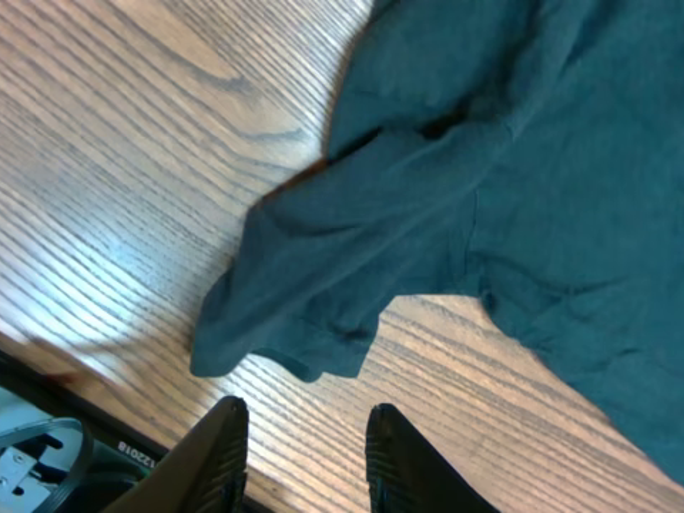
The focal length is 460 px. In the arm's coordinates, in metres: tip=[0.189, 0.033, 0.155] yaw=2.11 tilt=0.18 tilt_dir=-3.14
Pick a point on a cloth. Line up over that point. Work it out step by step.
Cloth: pixel (539, 185)
Going straight down, the gripper lands at: (282, 233)
Gap right in the image ≈ 0.145 m
Gap up in the image ≈ 0.024 m
Image right, in the arm's axes = (cos(yaw), sin(yaw)) = (cos(2.11), sin(2.11)) = (-0.513, 0.858)
Image up, in the arm's axes = (-sin(yaw), cos(yaw)) = (-0.858, -0.513)
Move = gap right × image right + gap up × image up = 0.145 × (-0.513, 0.858) + 0.024 × (-0.858, -0.513) = (-0.095, 0.112) m
New position = tip + move = (0.189, 0.033) + (-0.095, 0.112) = (0.094, 0.145) m
Length of the move = √((-0.095)² + 0.112²) = 0.147 m
Lined up before moving (within 0.02 m)? 0.147 ≥ 0.02, so no
